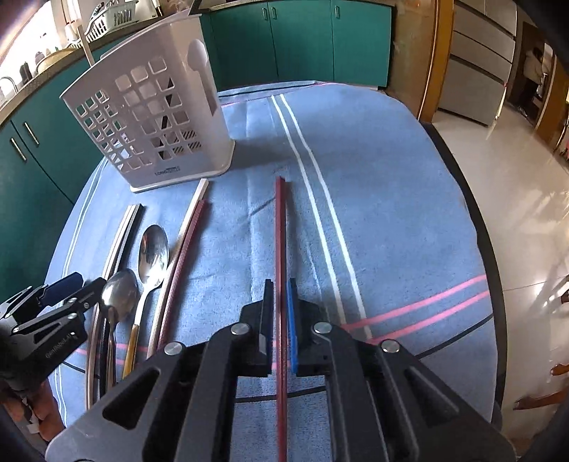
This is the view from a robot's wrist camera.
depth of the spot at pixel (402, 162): 7.7 in
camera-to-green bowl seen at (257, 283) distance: not visible
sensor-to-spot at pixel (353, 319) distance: 5.1 in
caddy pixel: (149, 117)
